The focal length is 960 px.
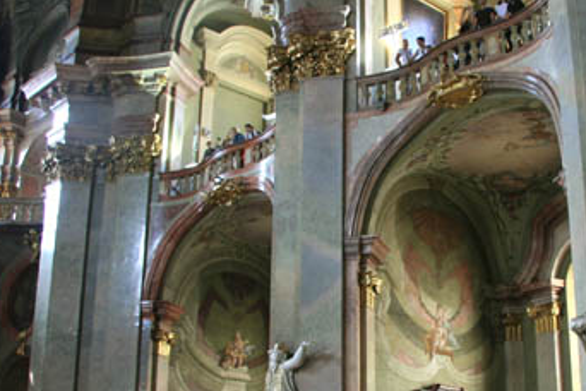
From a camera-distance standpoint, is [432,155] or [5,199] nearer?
[432,155]

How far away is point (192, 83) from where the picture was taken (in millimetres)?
20381

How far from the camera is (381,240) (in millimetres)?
14650

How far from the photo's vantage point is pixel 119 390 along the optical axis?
57.4ft

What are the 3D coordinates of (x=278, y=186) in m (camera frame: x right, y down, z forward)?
(-0.22, -0.15, 15.42)

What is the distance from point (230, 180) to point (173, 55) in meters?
3.57

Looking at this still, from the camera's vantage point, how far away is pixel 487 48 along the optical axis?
44.8ft

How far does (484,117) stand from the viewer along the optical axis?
14.4m

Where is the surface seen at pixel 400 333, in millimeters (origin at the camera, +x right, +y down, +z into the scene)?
(1766, 2279, 15745)

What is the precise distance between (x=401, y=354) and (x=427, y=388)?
75 centimetres

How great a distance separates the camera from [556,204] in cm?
1658

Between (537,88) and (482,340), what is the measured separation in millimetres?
6011

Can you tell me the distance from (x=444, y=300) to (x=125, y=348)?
5.85 metres

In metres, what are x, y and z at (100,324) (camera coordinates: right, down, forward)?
(-3.52, 2.39, 18.10)

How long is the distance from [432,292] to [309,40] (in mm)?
4792

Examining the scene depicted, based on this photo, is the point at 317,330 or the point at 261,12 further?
the point at 261,12

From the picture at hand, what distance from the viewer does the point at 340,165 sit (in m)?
14.9

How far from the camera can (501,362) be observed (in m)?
17.0

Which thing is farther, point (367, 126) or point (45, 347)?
point (45, 347)

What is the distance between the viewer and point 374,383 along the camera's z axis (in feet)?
46.7

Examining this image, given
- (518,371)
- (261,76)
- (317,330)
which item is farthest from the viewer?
(261,76)

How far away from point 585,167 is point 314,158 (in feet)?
17.1

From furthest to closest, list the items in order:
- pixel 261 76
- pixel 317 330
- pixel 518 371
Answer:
pixel 261 76
pixel 518 371
pixel 317 330
